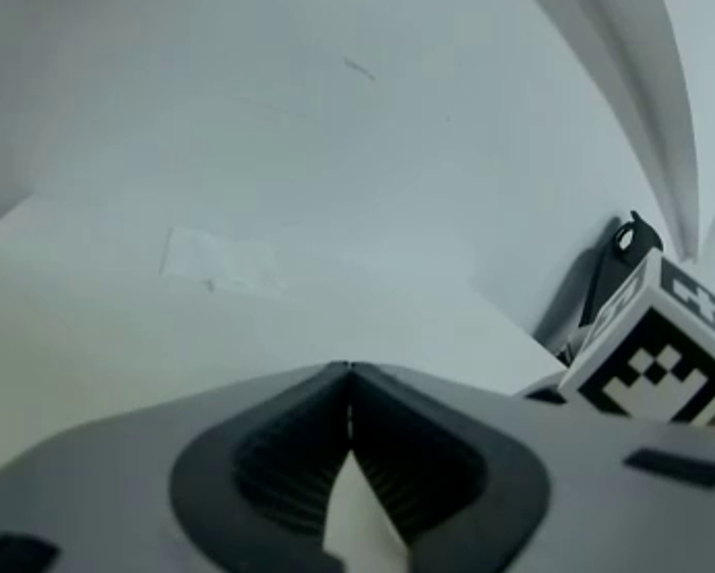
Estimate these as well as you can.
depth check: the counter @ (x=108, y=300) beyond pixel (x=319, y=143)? no
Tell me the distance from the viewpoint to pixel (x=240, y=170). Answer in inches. 13.8
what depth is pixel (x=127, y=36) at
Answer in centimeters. 21.0
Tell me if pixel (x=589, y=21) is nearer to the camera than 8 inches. no
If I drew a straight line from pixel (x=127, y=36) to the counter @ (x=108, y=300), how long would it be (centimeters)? 27.0
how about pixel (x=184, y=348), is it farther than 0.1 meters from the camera yes
